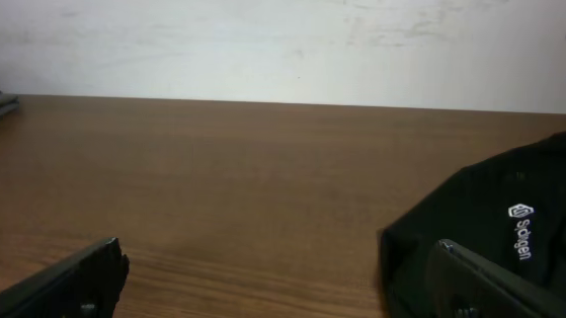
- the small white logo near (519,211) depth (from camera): 34 cm
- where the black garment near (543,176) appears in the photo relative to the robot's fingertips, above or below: above
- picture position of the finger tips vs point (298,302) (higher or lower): higher
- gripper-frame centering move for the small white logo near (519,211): 25 cm right and 14 cm down
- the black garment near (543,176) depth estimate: 37 cm
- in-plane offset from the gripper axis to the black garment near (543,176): 30 cm right and 13 cm down
